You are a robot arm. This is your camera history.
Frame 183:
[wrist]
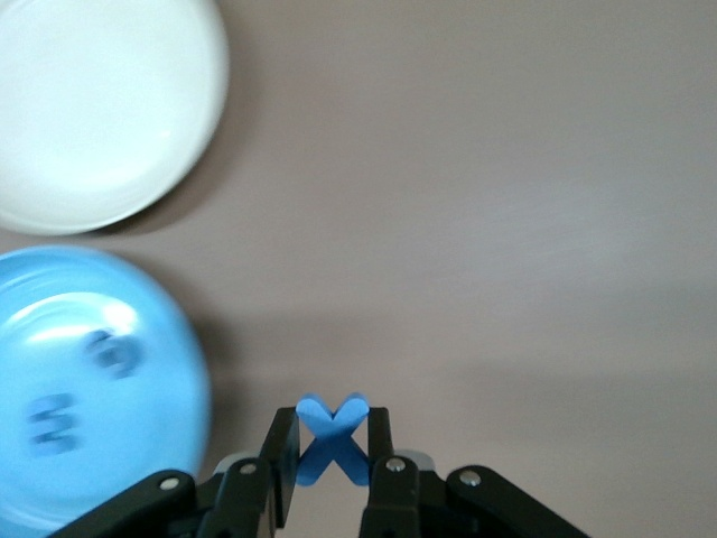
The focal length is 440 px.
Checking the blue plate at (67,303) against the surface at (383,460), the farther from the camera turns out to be the blue plate at (67,303).
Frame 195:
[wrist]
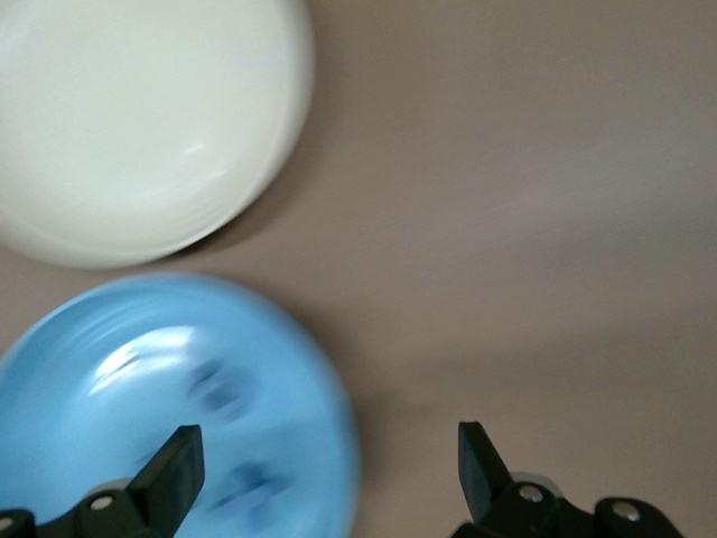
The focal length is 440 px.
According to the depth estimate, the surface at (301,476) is 23.5 centimeters from the camera.
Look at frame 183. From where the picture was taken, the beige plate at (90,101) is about 29.8 centimeters away.
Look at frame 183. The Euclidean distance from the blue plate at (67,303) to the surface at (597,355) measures 35.2 centimeters.
